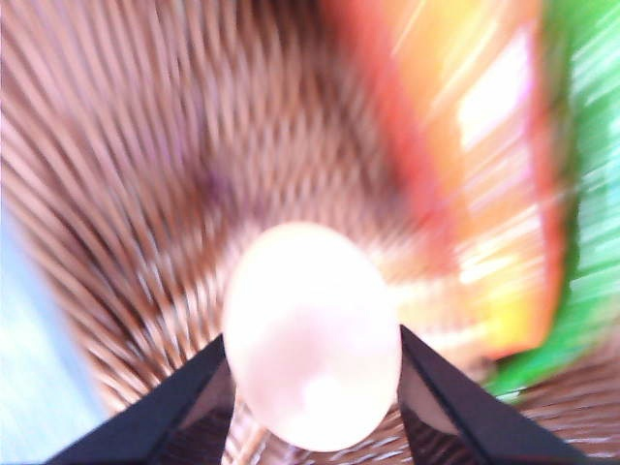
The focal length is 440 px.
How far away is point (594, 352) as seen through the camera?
169 millimetres

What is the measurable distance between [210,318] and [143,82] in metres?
0.08

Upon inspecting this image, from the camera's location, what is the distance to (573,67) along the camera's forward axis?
118mm

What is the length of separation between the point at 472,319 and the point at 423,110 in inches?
3.48

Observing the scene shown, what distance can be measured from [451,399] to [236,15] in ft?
0.38

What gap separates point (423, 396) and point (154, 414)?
53 millimetres

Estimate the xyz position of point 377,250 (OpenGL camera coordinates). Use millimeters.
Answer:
(20, -7, -161)

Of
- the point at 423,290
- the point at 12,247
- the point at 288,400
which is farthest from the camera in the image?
the point at 423,290

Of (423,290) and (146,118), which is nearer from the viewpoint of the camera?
(146,118)

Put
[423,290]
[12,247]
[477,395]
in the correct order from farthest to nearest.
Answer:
[423,290] → [12,247] → [477,395]

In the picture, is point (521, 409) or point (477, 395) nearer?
point (477, 395)

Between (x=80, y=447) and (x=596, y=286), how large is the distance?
15.7 centimetres

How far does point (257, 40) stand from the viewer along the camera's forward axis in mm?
132

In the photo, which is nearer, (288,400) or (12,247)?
(288,400)

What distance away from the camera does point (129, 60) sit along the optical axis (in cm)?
11.9

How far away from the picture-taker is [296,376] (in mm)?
108

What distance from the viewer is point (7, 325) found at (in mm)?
142

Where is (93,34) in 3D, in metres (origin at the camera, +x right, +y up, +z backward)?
(-0.058, 0.050, -0.113)

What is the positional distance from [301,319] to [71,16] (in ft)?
0.31

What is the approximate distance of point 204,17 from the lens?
5.08 inches

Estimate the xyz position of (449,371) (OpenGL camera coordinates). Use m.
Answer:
(0.028, -0.031, -0.097)

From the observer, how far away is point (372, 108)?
0.14m

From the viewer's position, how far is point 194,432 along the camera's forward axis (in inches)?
3.28
